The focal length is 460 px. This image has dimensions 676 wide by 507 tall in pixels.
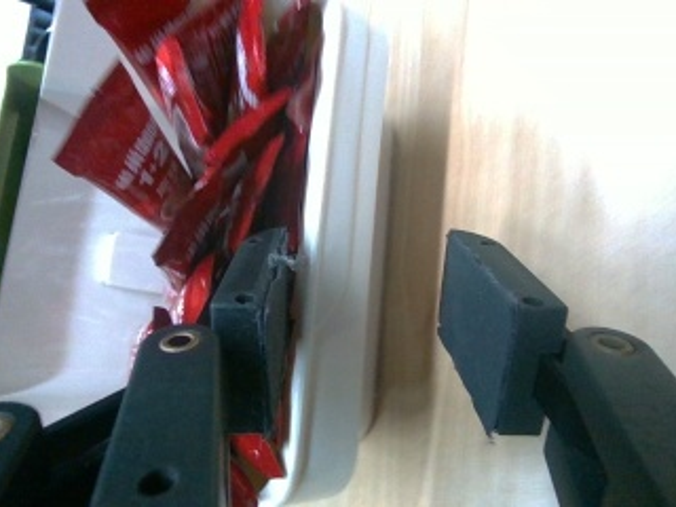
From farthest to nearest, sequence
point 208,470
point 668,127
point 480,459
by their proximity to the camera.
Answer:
point 480,459 > point 668,127 > point 208,470

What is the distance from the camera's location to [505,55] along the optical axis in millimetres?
143

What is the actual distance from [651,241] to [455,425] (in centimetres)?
7.2

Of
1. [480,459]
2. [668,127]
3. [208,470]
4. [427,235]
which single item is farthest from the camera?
[427,235]

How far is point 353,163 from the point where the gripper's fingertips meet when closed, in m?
0.031

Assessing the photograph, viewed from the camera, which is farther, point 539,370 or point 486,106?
point 486,106

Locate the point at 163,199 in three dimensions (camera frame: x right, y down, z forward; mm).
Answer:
(-52, -16, 135)

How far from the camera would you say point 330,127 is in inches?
4.46

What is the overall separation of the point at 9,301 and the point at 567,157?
216mm

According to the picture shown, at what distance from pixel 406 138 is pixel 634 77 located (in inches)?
3.09

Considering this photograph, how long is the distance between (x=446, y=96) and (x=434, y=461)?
121mm

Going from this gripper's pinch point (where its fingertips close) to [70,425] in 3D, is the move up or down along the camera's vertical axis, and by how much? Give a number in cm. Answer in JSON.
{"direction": "down", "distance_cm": 1.7}

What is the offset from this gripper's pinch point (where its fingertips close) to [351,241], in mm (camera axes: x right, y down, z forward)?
(-3, -10, 2)

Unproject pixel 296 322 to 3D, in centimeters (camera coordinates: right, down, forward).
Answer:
(-1.0, 1.6, 10.8)

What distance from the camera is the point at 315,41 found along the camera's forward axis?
12.2 centimetres

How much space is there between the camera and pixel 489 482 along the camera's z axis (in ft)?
0.406

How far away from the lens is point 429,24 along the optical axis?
0.573 feet

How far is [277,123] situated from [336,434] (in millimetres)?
75

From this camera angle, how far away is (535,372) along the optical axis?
7.5 centimetres

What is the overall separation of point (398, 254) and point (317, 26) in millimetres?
81

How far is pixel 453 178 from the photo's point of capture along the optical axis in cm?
15.3

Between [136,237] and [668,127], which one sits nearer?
[668,127]

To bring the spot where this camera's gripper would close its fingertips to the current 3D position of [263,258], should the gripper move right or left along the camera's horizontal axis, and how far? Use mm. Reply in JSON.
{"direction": "left", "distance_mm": 21}

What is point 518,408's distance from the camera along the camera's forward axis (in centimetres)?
7.7

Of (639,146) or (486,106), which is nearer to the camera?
(639,146)

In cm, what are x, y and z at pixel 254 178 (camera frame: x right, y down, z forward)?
(-1.9, -1.7, 10.6)

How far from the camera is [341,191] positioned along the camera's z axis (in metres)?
0.114
